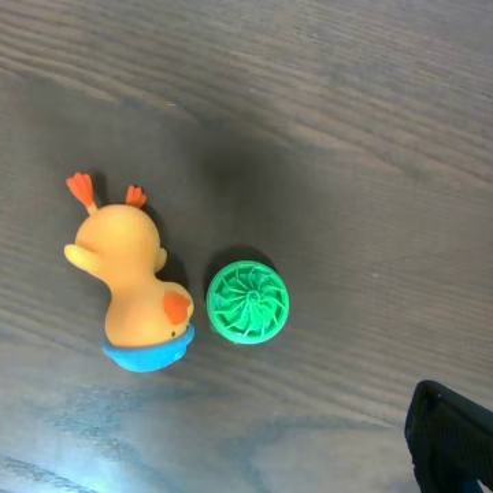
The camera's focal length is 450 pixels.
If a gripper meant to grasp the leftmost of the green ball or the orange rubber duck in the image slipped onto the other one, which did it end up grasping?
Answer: the green ball
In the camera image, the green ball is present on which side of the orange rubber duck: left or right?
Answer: right
